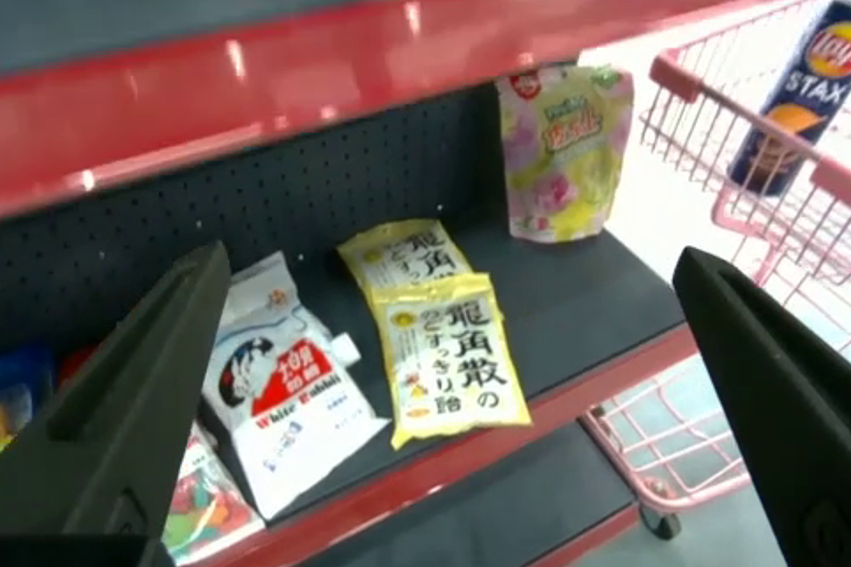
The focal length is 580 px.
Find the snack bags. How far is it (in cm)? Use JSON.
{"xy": [440, 354], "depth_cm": 58.9}
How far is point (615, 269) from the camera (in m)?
0.706
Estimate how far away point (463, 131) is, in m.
0.698
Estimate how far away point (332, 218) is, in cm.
69.4
